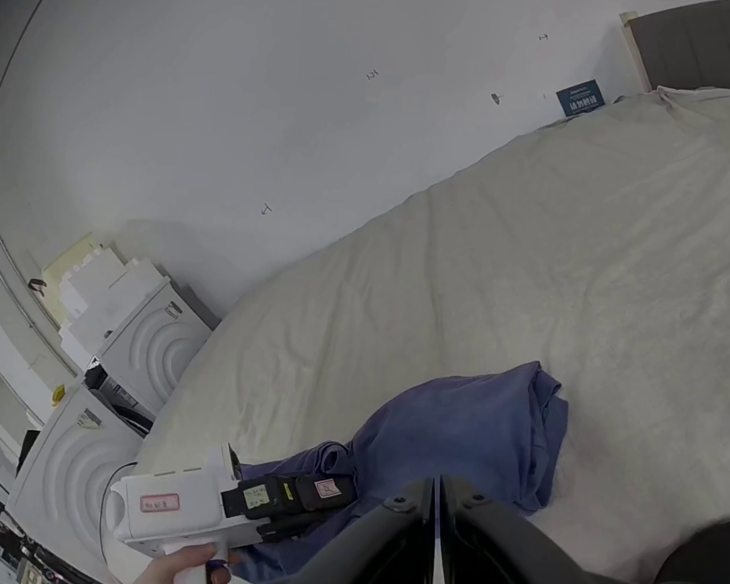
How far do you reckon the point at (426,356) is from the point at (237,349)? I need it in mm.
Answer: 687
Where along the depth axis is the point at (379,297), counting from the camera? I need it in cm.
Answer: 59.0
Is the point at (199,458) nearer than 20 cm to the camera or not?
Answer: No.
